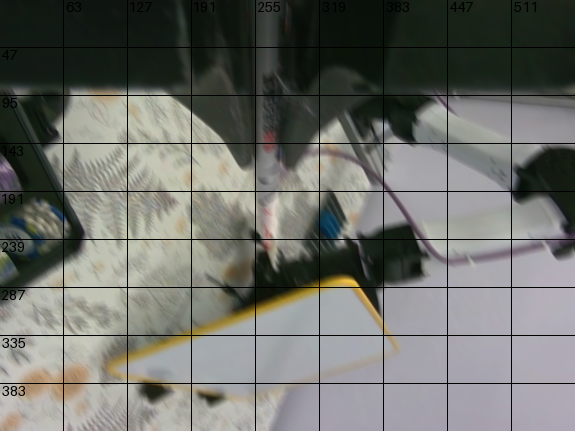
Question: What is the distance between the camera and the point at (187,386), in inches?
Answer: 19.4 inches.

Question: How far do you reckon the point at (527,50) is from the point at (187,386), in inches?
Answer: 21.2 inches.

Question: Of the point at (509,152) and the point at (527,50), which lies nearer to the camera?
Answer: The point at (527,50).

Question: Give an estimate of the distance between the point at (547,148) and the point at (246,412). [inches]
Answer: 26.8 inches.

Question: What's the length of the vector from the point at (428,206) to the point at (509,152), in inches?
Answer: 16.0 inches.

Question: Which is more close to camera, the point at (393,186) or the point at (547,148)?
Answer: The point at (547,148).

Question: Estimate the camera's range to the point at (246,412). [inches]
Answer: 29.9 inches.

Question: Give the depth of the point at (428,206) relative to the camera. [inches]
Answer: 38.6 inches.

